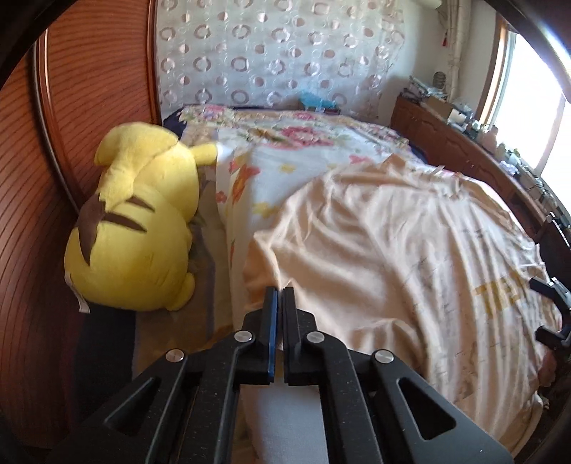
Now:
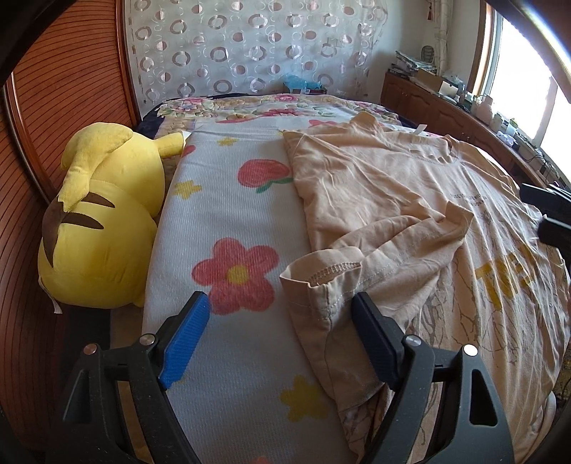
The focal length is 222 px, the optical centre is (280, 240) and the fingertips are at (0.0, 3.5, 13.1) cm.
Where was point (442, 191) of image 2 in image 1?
[453, 227]
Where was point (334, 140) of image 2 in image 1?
[375, 180]
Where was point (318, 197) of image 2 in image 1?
[364, 230]
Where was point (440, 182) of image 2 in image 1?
[452, 219]
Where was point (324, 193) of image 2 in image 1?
[369, 227]
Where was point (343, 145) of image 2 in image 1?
[381, 184]
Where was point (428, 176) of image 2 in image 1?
[443, 214]
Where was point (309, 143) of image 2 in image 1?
[359, 182]
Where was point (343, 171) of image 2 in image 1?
[384, 209]
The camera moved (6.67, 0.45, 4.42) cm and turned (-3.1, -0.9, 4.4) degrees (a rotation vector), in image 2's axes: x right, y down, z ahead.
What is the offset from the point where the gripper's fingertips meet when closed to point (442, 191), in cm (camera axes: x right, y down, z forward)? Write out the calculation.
Match in image 1: (453, 227)
Lens distortion: too large to triangulate
Estimated depth ≈ 19.4 cm
Right of the camera ≈ 18.1 cm
Down from the camera ≈ -5.4 cm
From the fingertips = (right, down, depth) − fingertips = (18.1, -5.4, 19.4) − (0.0, 3.5, 13.1) = (18.1, -8.9, 6.3) cm
Would closing now pinch that exact spot? no
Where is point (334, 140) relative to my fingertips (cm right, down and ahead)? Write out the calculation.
Match in image 1: (375, 180)
Lens distortion: too large to triangulate
Estimated depth ≈ 22.7 cm
Right of the camera ≈ 6.1 cm
Down from the camera ≈ -11.2 cm
From the fingertips = (right, down, depth) − fingertips = (6.1, -11.2, 22.7) − (0.0, 3.5, 13.1) = (6.1, -14.7, 9.6) cm
Would closing now pinch that exact spot? no
